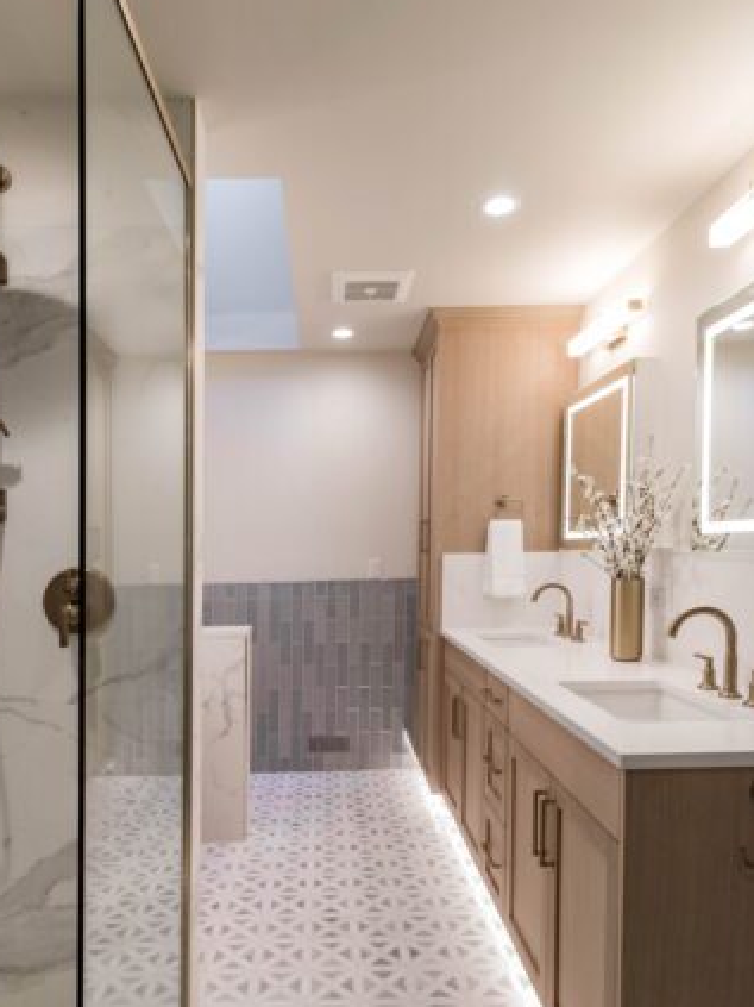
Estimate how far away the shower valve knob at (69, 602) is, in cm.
144.7
